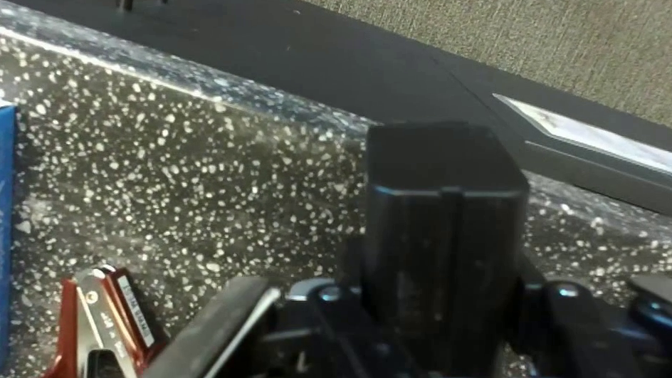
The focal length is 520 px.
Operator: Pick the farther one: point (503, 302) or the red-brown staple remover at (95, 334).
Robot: red-brown staple remover at (95, 334)
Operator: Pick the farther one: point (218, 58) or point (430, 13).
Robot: point (430, 13)
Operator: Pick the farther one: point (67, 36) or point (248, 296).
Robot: point (67, 36)
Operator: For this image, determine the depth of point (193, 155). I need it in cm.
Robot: 18.4
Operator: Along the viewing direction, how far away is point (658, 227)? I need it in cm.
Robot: 20.8
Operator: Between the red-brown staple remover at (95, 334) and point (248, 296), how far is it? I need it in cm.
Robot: 11.2
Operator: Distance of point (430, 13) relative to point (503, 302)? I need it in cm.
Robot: 94.0
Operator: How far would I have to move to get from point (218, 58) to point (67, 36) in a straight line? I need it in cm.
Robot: 12.9
